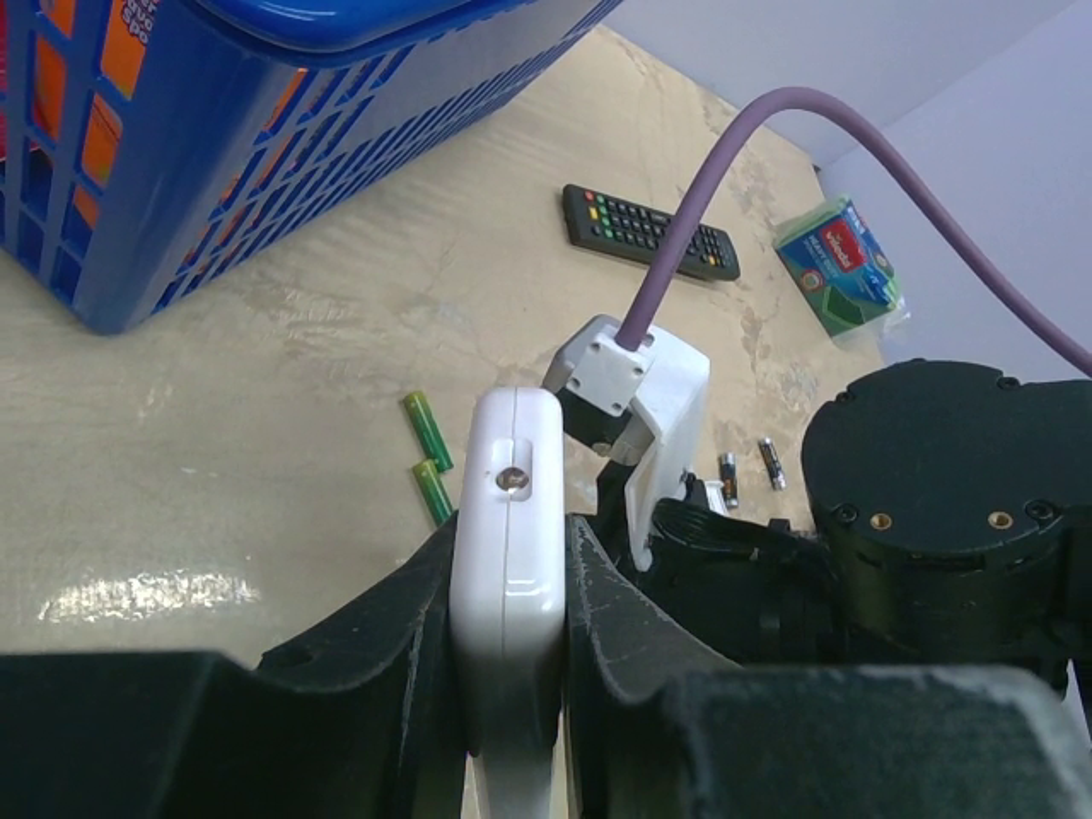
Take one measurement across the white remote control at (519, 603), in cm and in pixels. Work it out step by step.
True span ≈ 1.6 cm
Edges: (449, 603), (563, 603)
Span in pixels = 563 - 449 = 114 px
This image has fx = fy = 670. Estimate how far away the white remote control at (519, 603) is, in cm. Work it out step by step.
Distance from the camera = focal length * true span / span in pixels = 670 * 1.6 / 114 = 9.4 cm
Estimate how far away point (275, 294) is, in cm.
31.5
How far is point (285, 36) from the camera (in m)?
0.108
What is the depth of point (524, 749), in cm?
10.6
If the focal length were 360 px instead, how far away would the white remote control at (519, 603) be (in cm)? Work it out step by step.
Distance from the camera = focal length * true span / span in pixels = 360 * 1.6 / 114 = 5.1 cm
